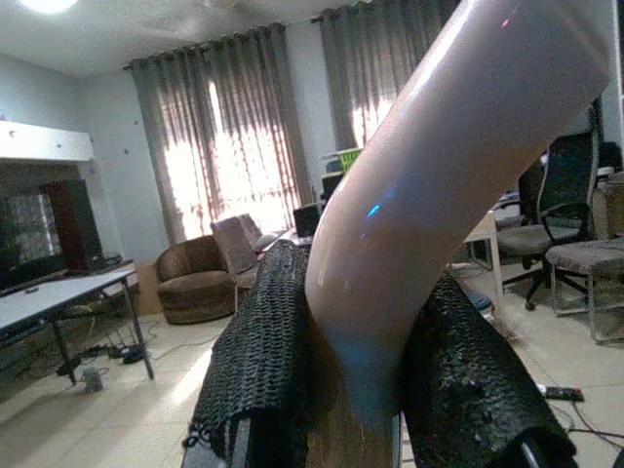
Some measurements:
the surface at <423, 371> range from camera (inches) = 2.4
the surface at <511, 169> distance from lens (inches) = 2.4
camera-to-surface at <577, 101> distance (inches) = 2.4
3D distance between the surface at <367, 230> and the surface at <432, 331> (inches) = 0.7
